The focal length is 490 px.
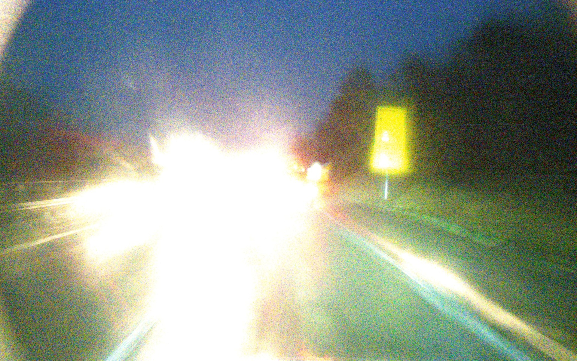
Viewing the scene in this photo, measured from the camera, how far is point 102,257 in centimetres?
913

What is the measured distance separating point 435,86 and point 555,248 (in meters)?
18.1

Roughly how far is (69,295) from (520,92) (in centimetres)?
1993

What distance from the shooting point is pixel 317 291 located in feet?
21.8

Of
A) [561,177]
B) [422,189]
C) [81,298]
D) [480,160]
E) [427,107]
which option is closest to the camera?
[81,298]

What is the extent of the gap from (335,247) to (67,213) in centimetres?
737

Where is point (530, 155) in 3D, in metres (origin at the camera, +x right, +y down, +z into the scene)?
(9.24, -0.84, 18.91)

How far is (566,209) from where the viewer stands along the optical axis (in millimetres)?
13780

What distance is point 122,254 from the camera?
31.1 ft

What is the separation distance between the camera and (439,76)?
2776cm

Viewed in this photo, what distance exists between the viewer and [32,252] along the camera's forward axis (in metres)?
9.49

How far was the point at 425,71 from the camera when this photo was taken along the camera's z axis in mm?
28115

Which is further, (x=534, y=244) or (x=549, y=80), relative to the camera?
(x=549, y=80)

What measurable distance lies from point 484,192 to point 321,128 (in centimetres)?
4459

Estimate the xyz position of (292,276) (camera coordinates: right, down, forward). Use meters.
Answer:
(-0.01, 1.49, 7.65)

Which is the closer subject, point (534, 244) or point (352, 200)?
point (534, 244)

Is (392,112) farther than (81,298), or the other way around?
(392,112)

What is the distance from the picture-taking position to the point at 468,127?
25.4m

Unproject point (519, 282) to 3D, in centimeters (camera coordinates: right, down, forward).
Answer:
(319, 140, 683)

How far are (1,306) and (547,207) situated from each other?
47.4ft

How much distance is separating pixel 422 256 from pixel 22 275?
6.73 metres

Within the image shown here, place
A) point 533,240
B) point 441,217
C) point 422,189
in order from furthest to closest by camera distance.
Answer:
point 422,189 > point 441,217 > point 533,240

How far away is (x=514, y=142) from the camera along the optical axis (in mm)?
19778
